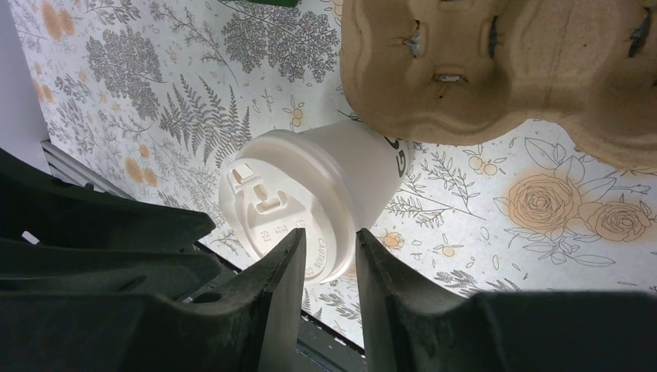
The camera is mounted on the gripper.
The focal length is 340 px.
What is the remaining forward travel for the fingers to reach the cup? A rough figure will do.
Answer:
2 centimetres.
